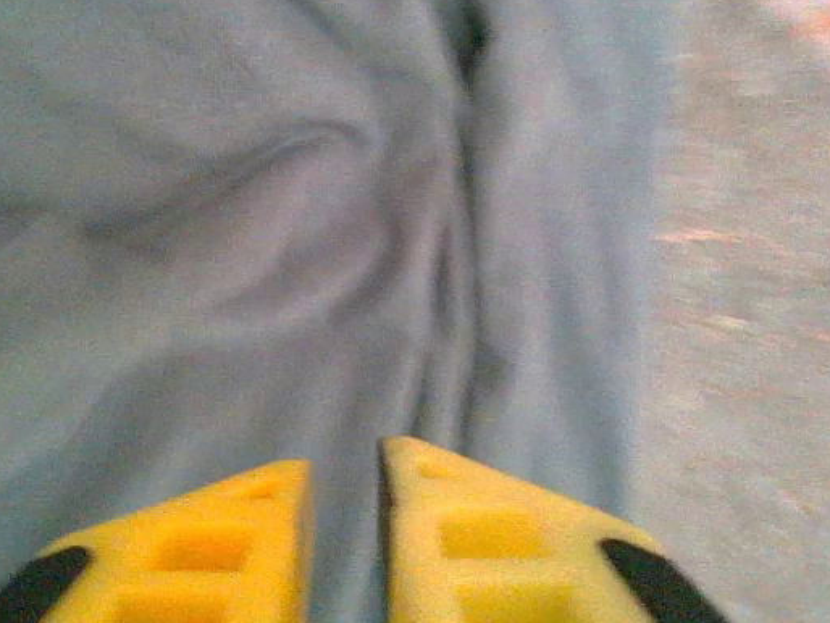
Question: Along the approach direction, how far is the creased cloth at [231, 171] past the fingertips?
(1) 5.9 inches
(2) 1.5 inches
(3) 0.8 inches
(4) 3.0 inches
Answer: (4)

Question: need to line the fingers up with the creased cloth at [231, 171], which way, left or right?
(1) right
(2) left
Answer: (2)

